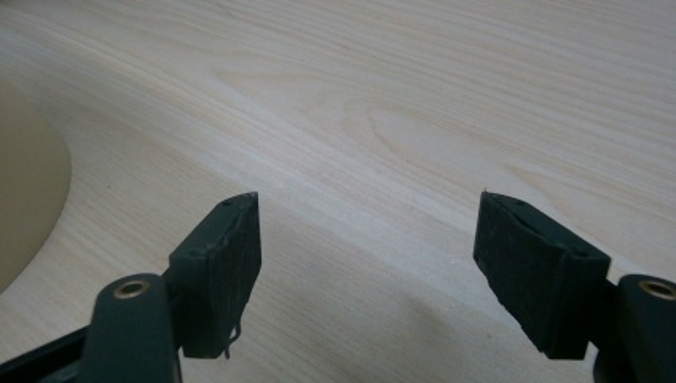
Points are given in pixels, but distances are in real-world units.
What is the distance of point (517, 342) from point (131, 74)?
0.225 meters

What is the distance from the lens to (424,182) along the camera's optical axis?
153 millimetres

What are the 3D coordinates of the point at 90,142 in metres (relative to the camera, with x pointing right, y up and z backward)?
(-0.118, 0.023, -0.164)

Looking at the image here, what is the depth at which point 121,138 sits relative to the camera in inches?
6.53

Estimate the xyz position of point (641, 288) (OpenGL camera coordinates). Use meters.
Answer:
(0.055, -0.017, -0.062)

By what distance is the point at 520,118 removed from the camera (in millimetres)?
176

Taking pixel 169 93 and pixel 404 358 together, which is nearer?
pixel 404 358

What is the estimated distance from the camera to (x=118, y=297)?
6.0 cm

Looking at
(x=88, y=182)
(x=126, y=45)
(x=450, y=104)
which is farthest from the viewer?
(x=126, y=45)

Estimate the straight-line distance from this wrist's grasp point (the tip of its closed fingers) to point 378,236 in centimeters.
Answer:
2.9

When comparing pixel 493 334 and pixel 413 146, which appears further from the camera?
pixel 413 146

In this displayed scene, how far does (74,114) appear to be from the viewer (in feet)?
0.573

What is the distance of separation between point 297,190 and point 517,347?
10.0 centimetres

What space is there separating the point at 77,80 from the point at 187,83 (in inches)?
2.40

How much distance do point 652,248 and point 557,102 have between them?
8.4 centimetres

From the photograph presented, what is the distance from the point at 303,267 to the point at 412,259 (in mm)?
41

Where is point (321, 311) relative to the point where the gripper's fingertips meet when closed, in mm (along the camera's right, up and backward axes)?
(-15, -36, -9)

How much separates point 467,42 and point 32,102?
246 mm

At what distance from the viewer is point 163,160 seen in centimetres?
15.8

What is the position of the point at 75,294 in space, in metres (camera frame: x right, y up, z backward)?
(-0.094, -0.037, -0.124)

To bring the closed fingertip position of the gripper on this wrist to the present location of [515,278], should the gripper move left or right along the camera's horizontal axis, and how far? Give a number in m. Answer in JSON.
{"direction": "right", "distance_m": 0.033}

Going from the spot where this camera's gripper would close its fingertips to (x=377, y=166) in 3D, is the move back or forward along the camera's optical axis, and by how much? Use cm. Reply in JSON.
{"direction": "forward", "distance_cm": 4.6}

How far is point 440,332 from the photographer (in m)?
0.118

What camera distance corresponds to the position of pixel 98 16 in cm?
22.4

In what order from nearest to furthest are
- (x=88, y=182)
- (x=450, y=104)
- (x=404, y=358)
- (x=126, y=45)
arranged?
1. (x=404, y=358)
2. (x=88, y=182)
3. (x=450, y=104)
4. (x=126, y=45)

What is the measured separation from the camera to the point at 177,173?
0.506ft
